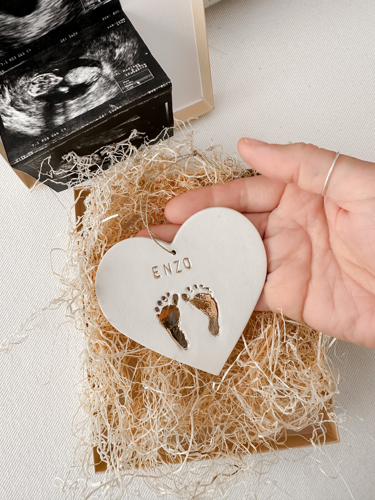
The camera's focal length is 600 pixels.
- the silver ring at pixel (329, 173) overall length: 2.4 cm
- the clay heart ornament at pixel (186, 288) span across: 9.0 cm
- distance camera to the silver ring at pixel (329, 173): 30.4 cm
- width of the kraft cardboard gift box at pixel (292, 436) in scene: 13.1 cm
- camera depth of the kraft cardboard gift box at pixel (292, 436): 32.7 cm
